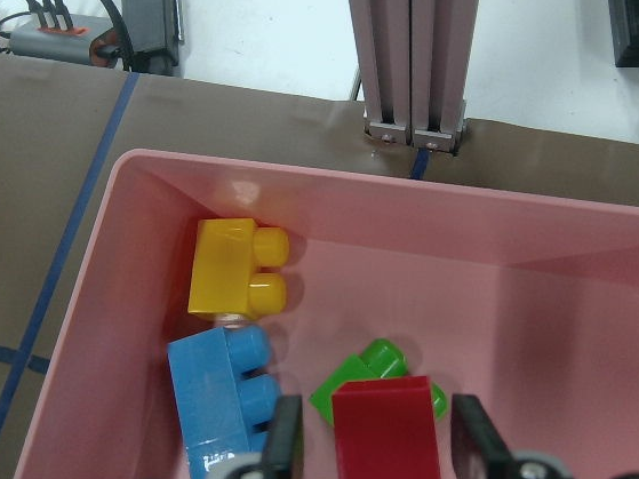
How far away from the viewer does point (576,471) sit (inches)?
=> 12.1 in, roughly.
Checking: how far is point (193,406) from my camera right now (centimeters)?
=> I'd say 32.4 cm.
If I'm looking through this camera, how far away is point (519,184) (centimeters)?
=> 36.3 cm from the camera.
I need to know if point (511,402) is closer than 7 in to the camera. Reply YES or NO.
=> NO.
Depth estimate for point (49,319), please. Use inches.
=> The camera is 15.7 in from point (49,319).
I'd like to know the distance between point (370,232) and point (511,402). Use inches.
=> Straight line: 5.4 in.
